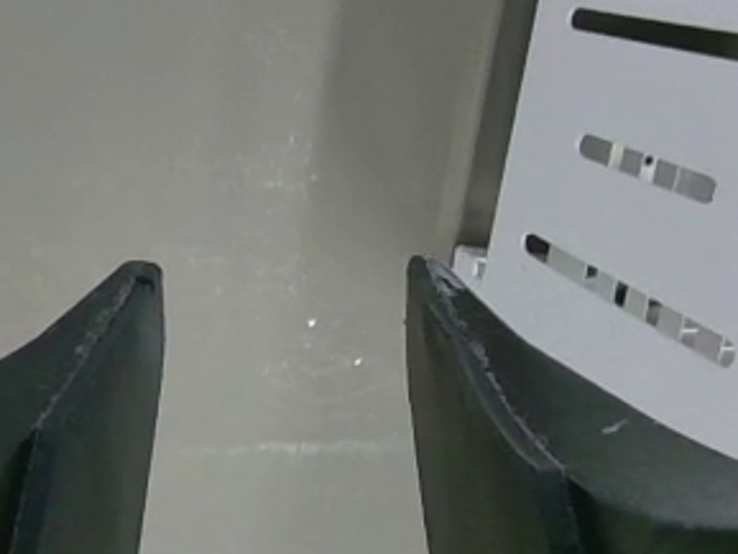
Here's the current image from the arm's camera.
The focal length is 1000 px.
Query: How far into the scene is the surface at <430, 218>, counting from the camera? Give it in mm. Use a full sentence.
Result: Looking through the camera, the surface at <430, 218> is about 309 millimetres away.
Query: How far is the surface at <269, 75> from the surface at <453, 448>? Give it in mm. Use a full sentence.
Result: The straight-line distance between the surface at <269, 75> and the surface at <453, 448> is 184 millimetres.
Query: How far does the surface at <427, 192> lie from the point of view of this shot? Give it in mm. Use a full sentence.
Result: The distance between the lens and the surface at <427, 192> is 305 millimetres.
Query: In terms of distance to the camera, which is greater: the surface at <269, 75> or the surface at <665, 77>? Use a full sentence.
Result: Of the pair the surface at <269, 75> and the surface at <665, 77>, the one farther out is the surface at <269, 75>.
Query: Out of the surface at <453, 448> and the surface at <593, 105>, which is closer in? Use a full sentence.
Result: Looking at the surface at <453, 448> and the surface at <593, 105>, the camera sits closer to the surface at <453, 448>.
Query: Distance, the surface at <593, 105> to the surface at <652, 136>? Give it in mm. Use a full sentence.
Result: Going straight from the surface at <593, 105> to the surface at <652, 136> covers 23 millimetres.
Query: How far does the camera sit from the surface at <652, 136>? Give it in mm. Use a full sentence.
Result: From the lens, the surface at <652, 136> is about 238 millimetres away.
